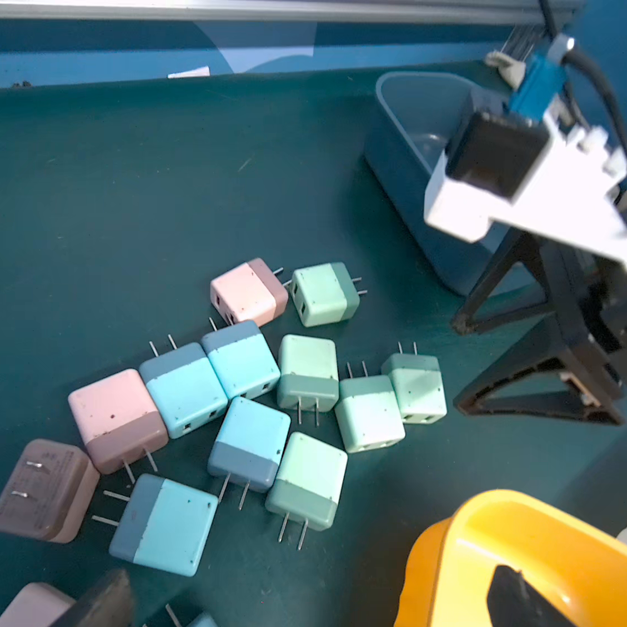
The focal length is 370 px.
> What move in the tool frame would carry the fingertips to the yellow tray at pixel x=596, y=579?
right: 18.1 cm, down: 13.7 cm and forward: 8.8 cm
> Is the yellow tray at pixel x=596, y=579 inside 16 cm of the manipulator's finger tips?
no
